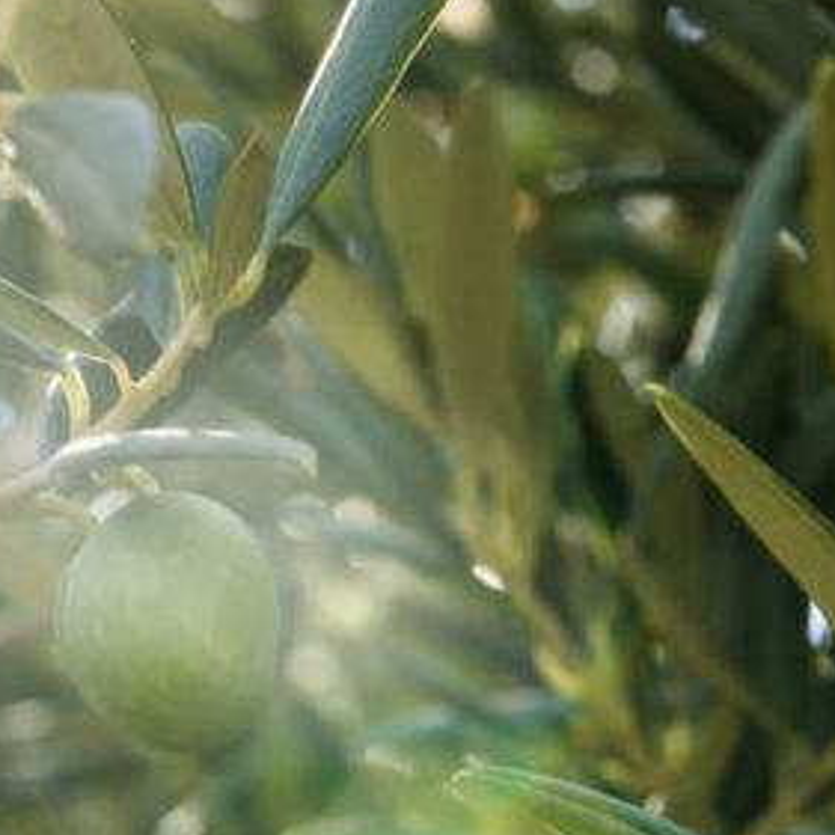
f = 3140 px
- Width across the unripe green olive seen at (170, 622), please. No need to be exact.
- 2 cm.
- Tell me the distance from the camera to the unripe green olive seen at (170, 622). No need to be exact.
- 26 cm.
